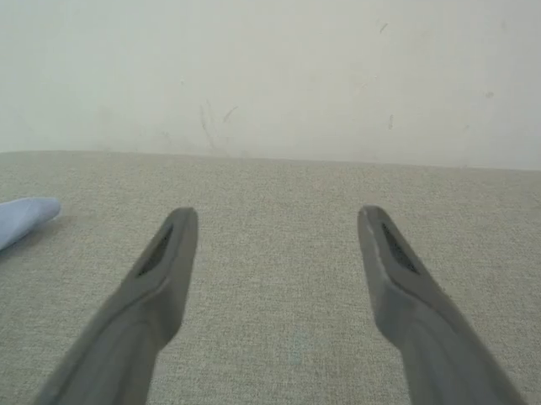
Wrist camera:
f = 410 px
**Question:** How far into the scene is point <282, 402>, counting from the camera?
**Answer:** Maybe 0.228 metres.

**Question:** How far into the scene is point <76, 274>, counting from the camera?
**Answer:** Maybe 0.310 metres.

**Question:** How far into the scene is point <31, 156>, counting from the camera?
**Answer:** Maybe 0.495 metres.

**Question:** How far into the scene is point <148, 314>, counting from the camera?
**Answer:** Maybe 0.079 metres.

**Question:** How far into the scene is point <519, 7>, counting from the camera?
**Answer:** Maybe 0.457 metres.

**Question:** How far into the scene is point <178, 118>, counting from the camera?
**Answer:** Maybe 0.604 metres.

